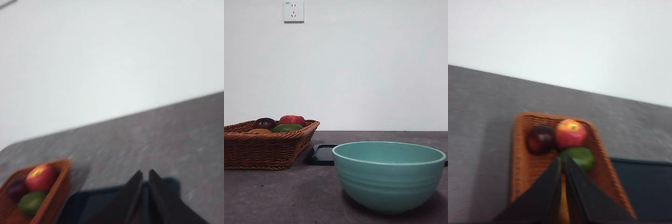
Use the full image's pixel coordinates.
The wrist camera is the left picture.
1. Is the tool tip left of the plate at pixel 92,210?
No
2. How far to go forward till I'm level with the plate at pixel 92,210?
Something like 11.3 in.
